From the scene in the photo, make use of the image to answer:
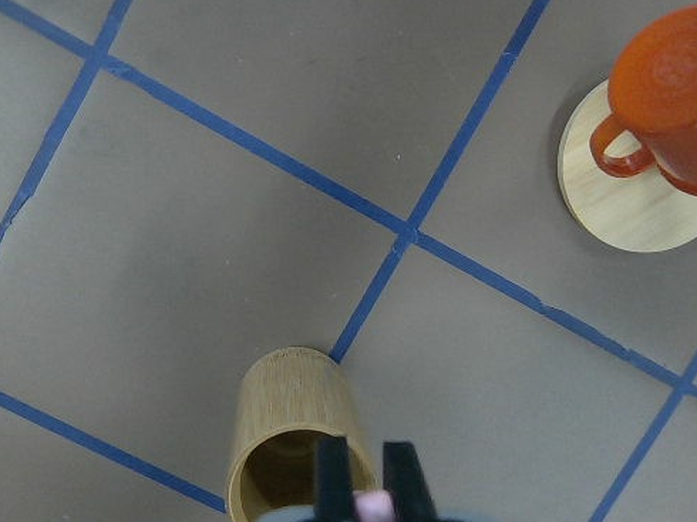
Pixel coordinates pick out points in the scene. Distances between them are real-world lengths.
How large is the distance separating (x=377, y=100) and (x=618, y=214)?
0.599ft

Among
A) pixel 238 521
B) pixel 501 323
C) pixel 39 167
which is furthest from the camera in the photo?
pixel 501 323

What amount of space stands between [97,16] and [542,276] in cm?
34.8

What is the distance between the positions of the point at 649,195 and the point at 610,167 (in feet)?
0.38

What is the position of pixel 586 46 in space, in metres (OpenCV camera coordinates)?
(0.160, -0.145, 0.445)

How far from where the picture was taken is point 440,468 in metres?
0.49

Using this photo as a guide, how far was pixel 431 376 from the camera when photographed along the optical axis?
0.48 m

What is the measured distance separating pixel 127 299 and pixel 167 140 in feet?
0.37

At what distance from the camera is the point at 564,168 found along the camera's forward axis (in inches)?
17.65

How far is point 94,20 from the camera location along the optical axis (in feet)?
1.35

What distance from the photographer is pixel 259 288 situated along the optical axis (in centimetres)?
45.5

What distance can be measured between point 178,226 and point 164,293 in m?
0.05

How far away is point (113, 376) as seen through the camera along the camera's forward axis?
458mm

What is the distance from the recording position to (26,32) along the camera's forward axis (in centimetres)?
40.9

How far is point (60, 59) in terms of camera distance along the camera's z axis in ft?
1.36

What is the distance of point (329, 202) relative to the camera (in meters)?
0.45

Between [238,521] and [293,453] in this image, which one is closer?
[238,521]

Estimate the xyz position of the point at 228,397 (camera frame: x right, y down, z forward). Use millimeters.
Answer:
(-86, 97, 468)

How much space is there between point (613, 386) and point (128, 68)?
0.41 m

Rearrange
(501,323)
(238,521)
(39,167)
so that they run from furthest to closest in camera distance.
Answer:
1. (501,323)
2. (39,167)
3. (238,521)

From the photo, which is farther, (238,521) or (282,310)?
(282,310)

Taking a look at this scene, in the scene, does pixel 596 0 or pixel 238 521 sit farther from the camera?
pixel 596 0

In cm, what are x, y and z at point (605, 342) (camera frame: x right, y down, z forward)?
(18.6, 5.9, 48.6)
